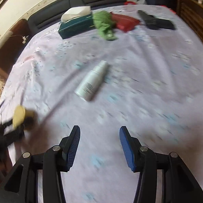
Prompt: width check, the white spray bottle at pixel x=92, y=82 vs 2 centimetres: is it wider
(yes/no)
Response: yes

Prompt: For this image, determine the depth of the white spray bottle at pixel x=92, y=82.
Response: 20.7 centimetres

